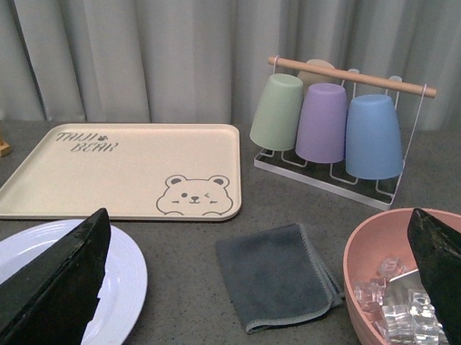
Query: Across, is the grey cloth bigger than 20 cm? Write 1 for yes and 0 for no.
Result: 0
Query: Does the grey cloth or the cup rack sit farther from the camera?
Result: the cup rack
Query: Could you work out the distance between the cup rack at (x=348, y=76) and the grey cloth at (x=280, y=276), in centimeters?
Result: About 31 cm apart.
